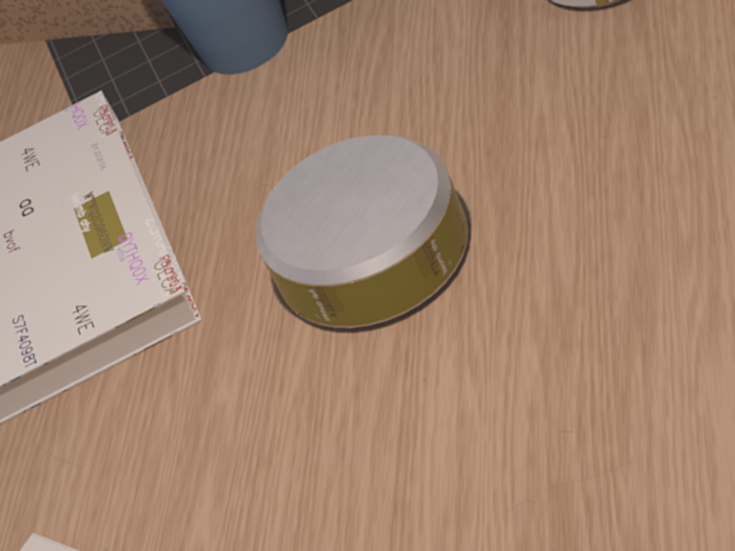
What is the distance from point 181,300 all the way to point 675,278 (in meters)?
0.208

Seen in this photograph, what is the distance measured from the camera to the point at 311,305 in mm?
634

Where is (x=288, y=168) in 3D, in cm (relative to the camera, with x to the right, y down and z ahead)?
(-3.7, -5.0, 72.6)

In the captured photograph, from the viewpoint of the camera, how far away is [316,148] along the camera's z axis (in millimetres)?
729

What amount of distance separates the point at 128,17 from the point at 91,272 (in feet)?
0.671

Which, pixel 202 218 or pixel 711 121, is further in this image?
pixel 202 218

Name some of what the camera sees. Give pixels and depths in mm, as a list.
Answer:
- can (362, 230): 627 mm

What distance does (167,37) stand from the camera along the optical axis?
0.832 metres

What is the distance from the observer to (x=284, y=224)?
645mm

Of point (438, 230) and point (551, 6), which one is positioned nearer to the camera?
point (438, 230)

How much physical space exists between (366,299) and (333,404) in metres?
0.044

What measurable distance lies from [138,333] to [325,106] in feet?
0.507

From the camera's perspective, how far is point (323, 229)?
636 mm

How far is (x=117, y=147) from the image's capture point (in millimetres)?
746

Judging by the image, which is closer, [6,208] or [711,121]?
[711,121]

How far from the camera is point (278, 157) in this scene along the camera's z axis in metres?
0.733

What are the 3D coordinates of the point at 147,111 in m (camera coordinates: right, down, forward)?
(-0.112, -0.083, 0.792)

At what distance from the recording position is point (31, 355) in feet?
2.178
